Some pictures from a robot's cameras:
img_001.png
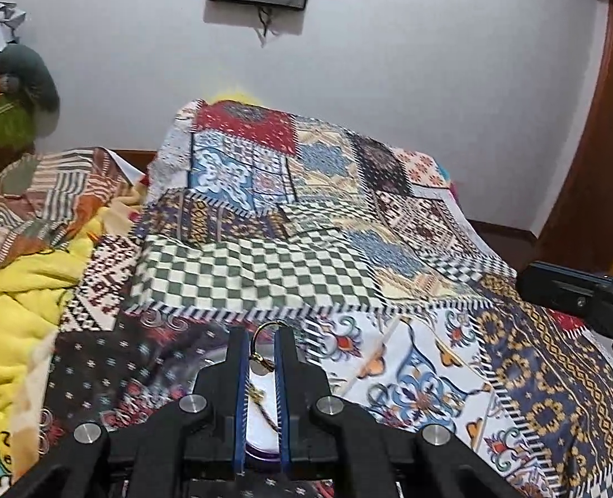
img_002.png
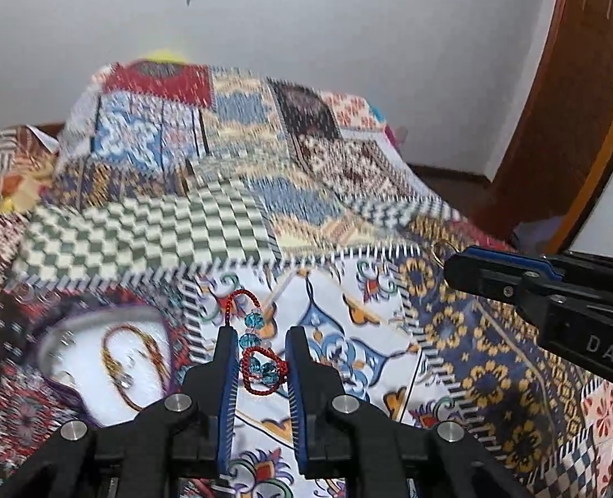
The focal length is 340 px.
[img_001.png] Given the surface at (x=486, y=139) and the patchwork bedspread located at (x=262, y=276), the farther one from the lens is the surface at (x=486, y=139).
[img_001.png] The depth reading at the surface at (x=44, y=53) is 1033 millimetres.
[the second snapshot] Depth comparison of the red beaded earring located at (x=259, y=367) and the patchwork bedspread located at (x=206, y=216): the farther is the patchwork bedspread.
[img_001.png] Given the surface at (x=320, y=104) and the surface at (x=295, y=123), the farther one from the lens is the surface at (x=320, y=104).
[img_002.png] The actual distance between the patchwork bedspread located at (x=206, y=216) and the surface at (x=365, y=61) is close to 1488 millimetres.
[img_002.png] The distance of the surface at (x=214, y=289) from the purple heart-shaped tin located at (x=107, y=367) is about 111 millimetres.
